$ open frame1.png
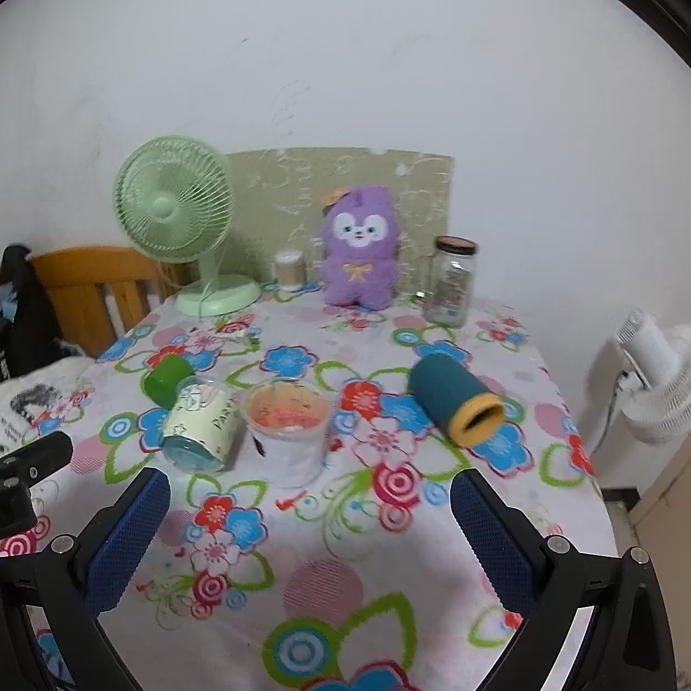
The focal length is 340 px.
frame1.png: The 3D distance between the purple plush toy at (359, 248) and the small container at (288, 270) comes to 16 centimeters.
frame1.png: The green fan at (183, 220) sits 46 centimeters from the camera.
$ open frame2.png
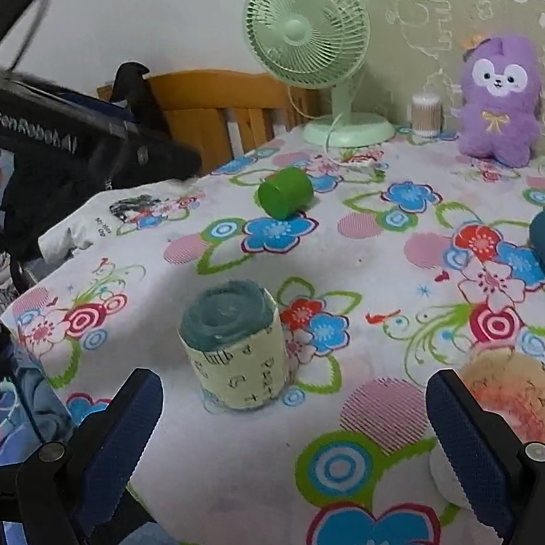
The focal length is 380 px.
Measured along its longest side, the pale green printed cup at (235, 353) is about 9 centimeters.
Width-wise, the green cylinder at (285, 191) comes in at 7 centimeters.
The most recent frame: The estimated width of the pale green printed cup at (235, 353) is 6 centimeters.
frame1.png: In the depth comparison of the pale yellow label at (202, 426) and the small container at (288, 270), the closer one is the pale yellow label.
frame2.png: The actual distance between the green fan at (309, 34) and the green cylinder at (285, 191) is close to 27 centimeters.
